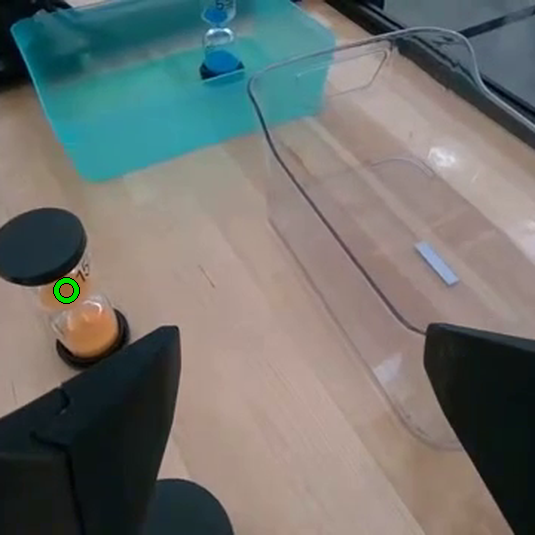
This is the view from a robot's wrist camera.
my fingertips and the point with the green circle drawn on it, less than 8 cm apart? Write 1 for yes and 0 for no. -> 0
